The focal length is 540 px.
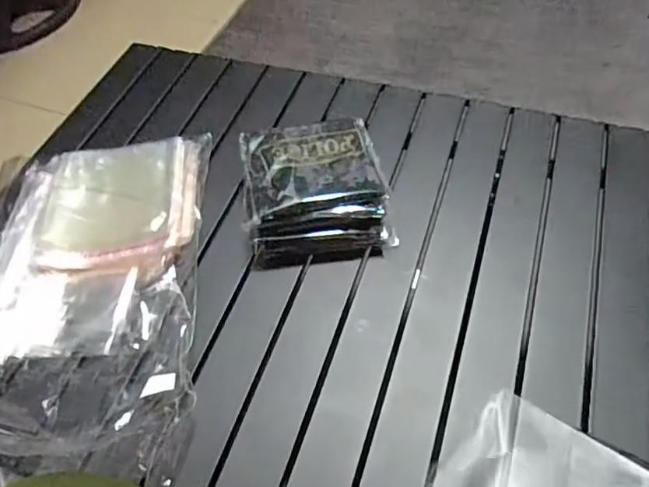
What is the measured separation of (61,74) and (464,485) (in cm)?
191.7

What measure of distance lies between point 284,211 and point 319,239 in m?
0.05

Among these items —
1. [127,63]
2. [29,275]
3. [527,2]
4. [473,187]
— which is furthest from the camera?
[527,2]

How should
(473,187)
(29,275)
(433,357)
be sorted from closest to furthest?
(433,357) → (29,275) → (473,187)

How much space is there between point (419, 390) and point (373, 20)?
1.35 meters

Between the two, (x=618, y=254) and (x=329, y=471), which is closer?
(x=329, y=471)

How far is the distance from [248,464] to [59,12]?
1852 mm

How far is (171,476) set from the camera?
0.46 meters

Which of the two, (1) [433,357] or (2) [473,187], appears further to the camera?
(2) [473,187]

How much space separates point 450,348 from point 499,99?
3.211 feet

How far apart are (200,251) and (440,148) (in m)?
0.32

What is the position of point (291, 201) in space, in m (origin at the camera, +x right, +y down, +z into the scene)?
(-0.034, -0.043, 0.554)

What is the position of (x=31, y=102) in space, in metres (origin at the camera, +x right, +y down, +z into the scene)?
(-0.987, -0.476, 1.827)

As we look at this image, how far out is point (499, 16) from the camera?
1590 millimetres

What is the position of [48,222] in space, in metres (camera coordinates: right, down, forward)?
(-0.307, -0.023, 0.603)

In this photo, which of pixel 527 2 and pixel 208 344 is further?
pixel 527 2

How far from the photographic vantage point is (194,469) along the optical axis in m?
0.47

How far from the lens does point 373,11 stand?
1.61 meters

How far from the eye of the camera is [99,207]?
626 millimetres

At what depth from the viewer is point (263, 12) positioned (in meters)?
1.66

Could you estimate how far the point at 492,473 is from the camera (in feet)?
1.48

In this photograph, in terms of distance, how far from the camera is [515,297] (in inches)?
21.73

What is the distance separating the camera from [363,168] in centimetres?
58.5
